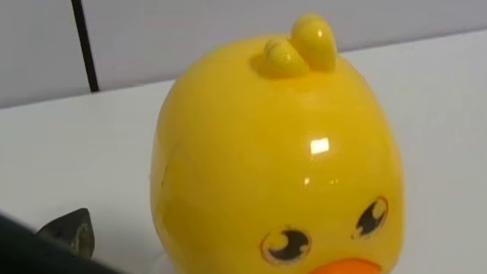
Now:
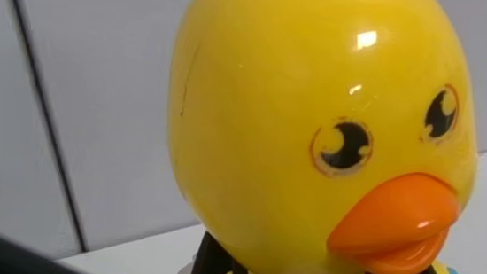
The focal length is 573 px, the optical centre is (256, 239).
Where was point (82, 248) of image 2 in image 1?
[92, 91]
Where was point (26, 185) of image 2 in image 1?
out of view
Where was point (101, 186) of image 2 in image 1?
[118, 7]
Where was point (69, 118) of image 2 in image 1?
out of view
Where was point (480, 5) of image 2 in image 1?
out of view
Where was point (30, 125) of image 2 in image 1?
out of view
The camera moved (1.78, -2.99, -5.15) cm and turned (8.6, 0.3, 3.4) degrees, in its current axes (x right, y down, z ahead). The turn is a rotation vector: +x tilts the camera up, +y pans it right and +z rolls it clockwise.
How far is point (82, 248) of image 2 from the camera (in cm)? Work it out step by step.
In image 1: (92, 91)
Lens distortion: small
Corrected for the turn = (92, 91) rotated by (-8.6, -0.3, -3.4) degrees = (87, 189)
Disparity in y = 189 − 248 = -59 px
Pixels from centre = 189 − 239 = -50 px
Depth = (focal length × move down − pixels from centre × move ahead) ÷ disparity = (573 × (-2.99) − (-50) × (-5.15)) ÷ (-59) = (-1713.27 − 257.5) ÷ (-59) = -1970.77 ÷ (-59) = 33.4 cm
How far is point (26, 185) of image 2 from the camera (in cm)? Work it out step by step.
In image 1: out of view, so can't triangulate
Estimated depth ≈ 29.0 cm
